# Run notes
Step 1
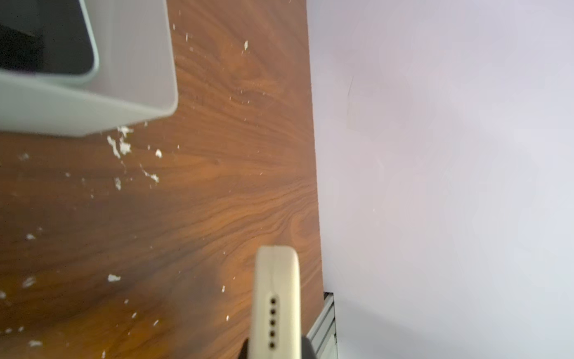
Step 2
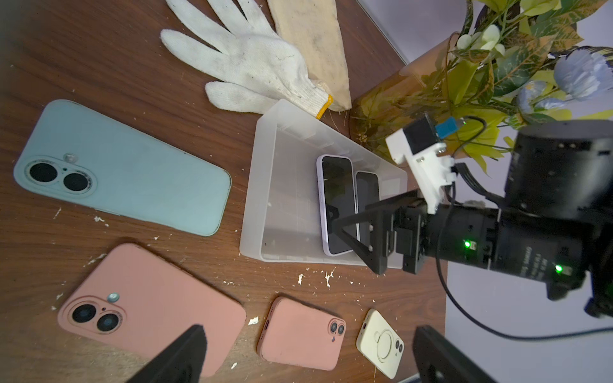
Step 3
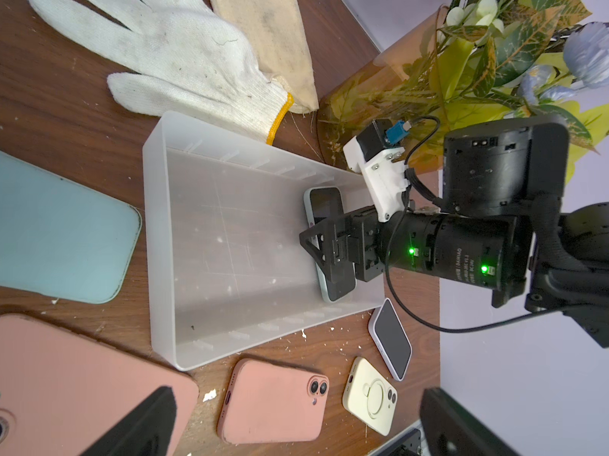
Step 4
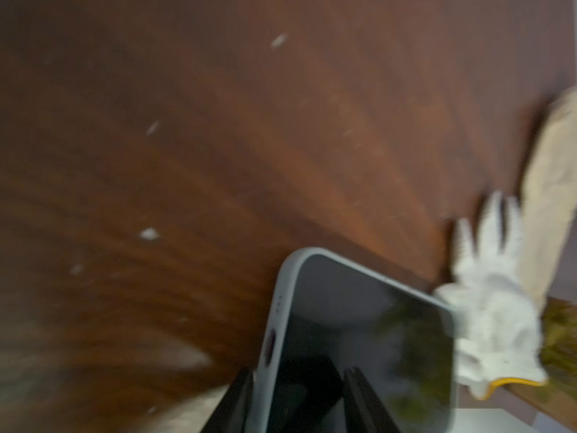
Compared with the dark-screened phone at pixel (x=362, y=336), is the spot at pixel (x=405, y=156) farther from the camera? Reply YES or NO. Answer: YES
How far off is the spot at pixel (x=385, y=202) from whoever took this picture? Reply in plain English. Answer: The z-distance from the camera to the spot at pixel (x=385, y=202) is 13.8cm.
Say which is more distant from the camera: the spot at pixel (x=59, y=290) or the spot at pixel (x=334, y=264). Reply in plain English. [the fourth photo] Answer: Of the pair the spot at pixel (x=59, y=290) and the spot at pixel (x=334, y=264), the one farther out is the spot at pixel (x=334, y=264).
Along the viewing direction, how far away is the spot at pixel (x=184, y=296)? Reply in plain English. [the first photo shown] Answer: The distance from the camera to the spot at pixel (x=184, y=296) is 18.3cm.
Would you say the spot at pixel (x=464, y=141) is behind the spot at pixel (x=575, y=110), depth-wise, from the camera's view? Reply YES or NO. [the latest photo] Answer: NO
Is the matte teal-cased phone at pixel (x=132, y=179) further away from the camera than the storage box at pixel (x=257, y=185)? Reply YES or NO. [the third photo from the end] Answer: NO
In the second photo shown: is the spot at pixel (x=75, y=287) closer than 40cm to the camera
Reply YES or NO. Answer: YES
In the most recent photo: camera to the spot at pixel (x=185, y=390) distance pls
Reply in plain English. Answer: From the lens, the spot at pixel (x=185, y=390) is about 8.9cm away.
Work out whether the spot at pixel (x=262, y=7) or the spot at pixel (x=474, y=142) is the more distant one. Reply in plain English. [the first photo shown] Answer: Between the spot at pixel (x=262, y=7) and the spot at pixel (x=474, y=142), the greater distance from the camera belongs to the spot at pixel (x=474, y=142).
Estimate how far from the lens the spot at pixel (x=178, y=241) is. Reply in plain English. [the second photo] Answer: The estimated depth of the spot at pixel (x=178, y=241) from the camera is 22.8cm.
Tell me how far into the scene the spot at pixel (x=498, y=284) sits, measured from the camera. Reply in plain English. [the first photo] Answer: In camera coordinates, the spot at pixel (x=498, y=284) has a depth of 44.0cm.
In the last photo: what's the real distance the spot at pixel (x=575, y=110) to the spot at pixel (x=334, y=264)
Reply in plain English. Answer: The spot at pixel (x=575, y=110) and the spot at pixel (x=334, y=264) are 29.6cm apart.
